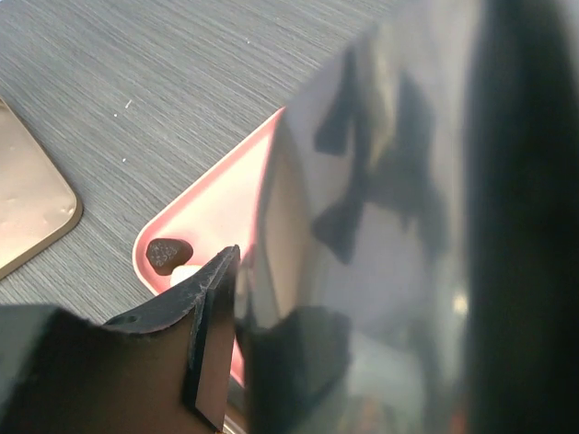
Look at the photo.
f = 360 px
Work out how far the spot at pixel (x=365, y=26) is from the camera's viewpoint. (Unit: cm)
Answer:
approx. 40.2 centimetres
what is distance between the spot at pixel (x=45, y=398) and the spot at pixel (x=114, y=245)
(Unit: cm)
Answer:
approx. 28.8 centimetres
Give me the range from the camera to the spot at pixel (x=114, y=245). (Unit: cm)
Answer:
approx. 29.8 centimetres
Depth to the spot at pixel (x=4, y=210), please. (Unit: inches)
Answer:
approx. 12.3 inches
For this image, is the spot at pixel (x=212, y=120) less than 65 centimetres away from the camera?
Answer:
yes
